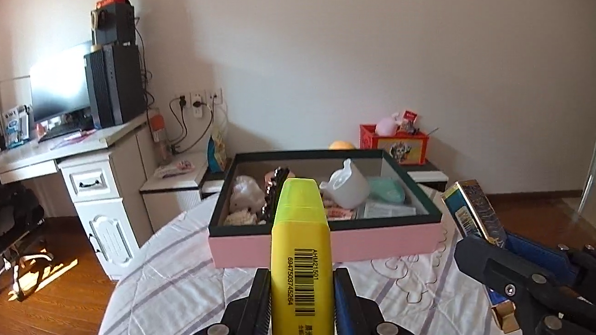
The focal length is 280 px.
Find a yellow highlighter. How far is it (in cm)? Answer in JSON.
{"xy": [301, 306], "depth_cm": 10.2}
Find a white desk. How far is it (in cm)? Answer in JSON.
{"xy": [90, 164], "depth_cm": 90.0}
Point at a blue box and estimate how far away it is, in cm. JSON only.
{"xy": [473, 210], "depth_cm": 11.7}
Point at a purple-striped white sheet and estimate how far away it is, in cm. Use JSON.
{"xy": [196, 293], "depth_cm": 28.8}
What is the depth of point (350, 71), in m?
1.358
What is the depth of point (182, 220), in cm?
41.6
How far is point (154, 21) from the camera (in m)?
1.110
